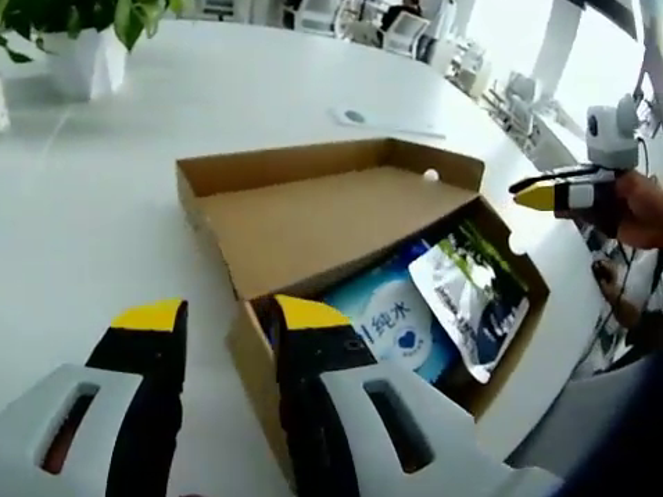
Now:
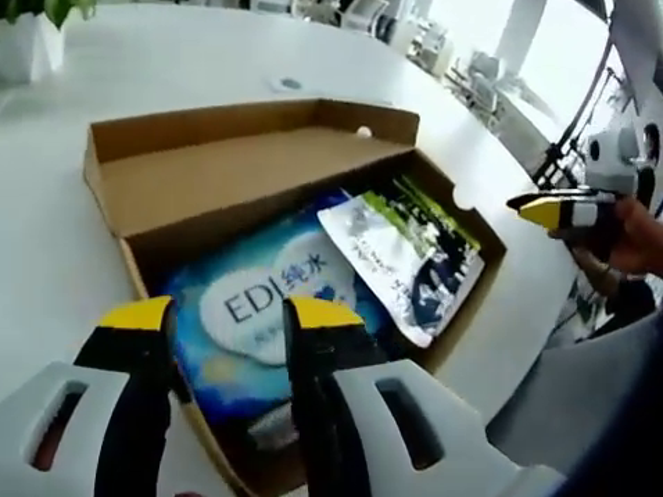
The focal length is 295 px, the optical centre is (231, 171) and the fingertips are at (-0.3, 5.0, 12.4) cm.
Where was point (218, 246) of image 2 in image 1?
[316, 295]
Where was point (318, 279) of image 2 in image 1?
[402, 325]
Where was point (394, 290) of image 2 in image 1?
[463, 334]
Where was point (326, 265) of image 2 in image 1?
[410, 312]
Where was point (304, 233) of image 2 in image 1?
[391, 282]
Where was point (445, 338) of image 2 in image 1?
[498, 373]
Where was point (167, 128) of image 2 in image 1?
[252, 167]
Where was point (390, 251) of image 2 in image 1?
[461, 298]
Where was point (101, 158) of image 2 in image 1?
[197, 194]
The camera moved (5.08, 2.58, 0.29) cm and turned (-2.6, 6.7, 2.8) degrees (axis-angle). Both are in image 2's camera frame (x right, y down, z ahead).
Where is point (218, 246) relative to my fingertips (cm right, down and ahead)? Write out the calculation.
Match in image 1: (316, 295)
Lens distortion: too large to triangulate
Depth ≈ 19.7 cm
Right of the camera ≈ -0.9 cm
Down from the camera ≈ 5.2 cm
From the fingertips = (right, down, depth) - fingertips = (-0.9, 5.2, 19.7) - (-0.3, 5.0, 12.4) = (-0.6, 0.2, 7.3) cm
If I closed now, would that point be between the fingertips? no
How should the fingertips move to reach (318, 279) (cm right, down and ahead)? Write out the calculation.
Match in image 1: (402, 325)
Lens distortion: too large to triangulate
Depth ≈ 18.1 cm
Right of the camera ≈ 5.8 cm
Down from the camera ≈ 7.2 cm
From the fingertips = (right, down, depth) - fingertips = (5.8, 7.2, 18.1) - (-0.3, 5.0, 12.4) = (6.1, 2.2, 5.7) cm
If I closed now, would that point be between the fingertips? no
